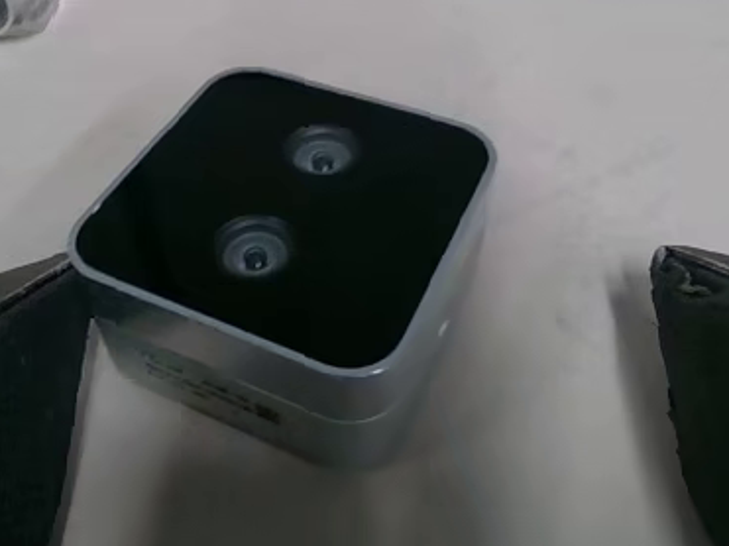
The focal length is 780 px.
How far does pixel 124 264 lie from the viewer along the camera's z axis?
8.9 centimetres

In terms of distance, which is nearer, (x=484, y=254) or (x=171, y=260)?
(x=171, y=260)

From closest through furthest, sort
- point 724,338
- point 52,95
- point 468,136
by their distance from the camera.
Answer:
point 724,338
point 468,136
point 52,95

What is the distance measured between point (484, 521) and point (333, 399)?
0.077 ft

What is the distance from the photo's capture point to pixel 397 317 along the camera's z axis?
8.5cm

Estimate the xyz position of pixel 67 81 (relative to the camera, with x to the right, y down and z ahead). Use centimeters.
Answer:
(-5.7, -3.7, 14.3)

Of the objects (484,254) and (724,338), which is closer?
(724,338)

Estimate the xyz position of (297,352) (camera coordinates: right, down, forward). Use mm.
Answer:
(-7, 8, 82)

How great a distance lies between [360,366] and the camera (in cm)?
8.1

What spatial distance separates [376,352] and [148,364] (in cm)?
3.2

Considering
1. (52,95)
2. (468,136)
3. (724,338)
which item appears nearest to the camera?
(724,338)

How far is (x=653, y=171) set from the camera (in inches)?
5.06

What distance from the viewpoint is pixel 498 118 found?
137mm

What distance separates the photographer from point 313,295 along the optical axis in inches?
3.42

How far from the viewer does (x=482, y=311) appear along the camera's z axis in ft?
0.36

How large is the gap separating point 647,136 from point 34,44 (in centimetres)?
11.9

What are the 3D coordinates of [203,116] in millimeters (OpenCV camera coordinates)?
(-23, -22, 106)

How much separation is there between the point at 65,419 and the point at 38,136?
63mm

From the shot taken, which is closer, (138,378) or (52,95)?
(138,378)

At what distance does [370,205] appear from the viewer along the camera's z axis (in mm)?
97

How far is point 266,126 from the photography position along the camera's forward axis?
10.6 centimetres
